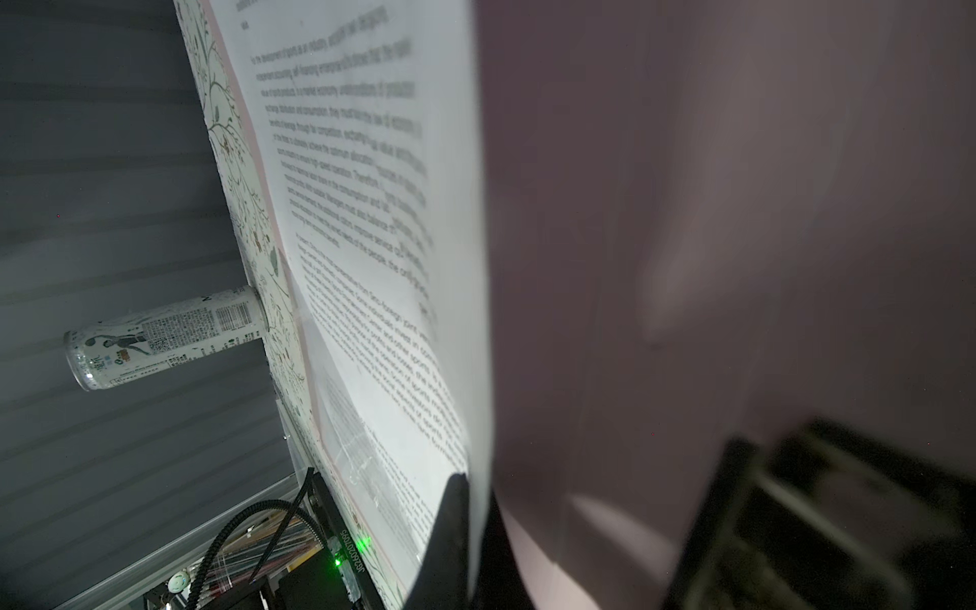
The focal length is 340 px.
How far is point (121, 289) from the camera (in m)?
0.382
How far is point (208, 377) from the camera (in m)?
0.485
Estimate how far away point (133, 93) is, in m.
0.326
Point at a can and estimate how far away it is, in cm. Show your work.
Position in the image: (127, 348)
Edges: (157, 308), (175, 365)
Span in pixels = sqrt((175 - 157)^2 + (365 - 308)^2) = 60 px
Actual span: about 5.4 cm
Depth = focal length * actual span / span in pixels = 340 * 5.4 / 60 = 30.6 cm
